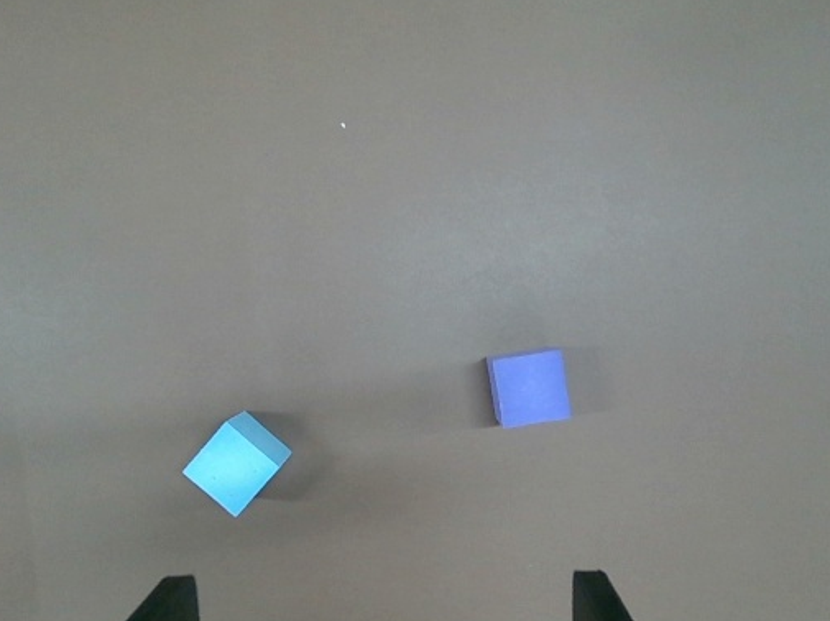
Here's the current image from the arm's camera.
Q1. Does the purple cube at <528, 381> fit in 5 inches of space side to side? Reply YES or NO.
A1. YES

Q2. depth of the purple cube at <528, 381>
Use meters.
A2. around 0.538 meters

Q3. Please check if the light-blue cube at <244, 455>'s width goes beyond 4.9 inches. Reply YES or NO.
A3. NO

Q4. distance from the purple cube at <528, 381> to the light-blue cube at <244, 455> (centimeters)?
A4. around 25.0 centimeters

